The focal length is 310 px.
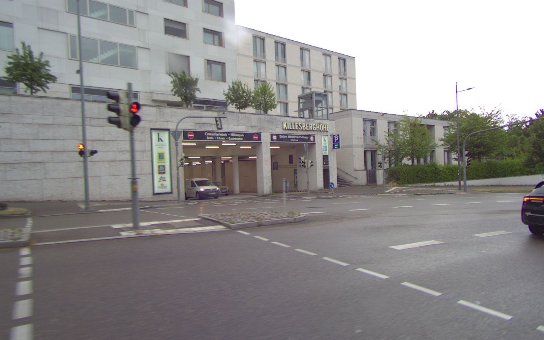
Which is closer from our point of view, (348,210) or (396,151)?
(348,210)

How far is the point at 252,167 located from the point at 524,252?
39129mm

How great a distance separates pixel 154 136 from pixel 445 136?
37.6m

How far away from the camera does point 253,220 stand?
8.25 metres

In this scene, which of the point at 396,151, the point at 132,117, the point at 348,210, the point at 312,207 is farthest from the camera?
the point at 396,151

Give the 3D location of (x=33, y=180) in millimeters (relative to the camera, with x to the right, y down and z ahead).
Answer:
(-14000, 581, 18046)

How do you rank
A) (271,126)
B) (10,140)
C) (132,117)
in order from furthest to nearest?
(271,126) > (10,140) > (132,117)

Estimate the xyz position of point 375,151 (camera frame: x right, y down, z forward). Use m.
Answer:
(12.98, -2.16, 39.77)

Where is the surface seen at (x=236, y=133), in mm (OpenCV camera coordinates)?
(-3094, -3002, 26805)

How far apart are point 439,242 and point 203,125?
68.2ft

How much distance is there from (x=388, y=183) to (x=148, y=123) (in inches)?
965

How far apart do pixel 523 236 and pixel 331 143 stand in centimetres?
2710

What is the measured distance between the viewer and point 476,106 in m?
42.8

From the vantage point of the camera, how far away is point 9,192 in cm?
1733

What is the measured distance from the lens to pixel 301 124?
31.4 metres

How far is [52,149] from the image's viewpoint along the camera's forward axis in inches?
733

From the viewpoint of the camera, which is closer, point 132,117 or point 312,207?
point 132,117

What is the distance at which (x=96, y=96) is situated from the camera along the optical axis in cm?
2444

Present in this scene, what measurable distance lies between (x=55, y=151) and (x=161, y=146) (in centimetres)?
654

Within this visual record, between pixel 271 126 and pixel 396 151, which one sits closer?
pixel 271 126

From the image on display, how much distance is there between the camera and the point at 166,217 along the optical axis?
1029 centimetres

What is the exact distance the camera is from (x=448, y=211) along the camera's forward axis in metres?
12.8

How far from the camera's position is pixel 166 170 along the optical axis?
23.0 m
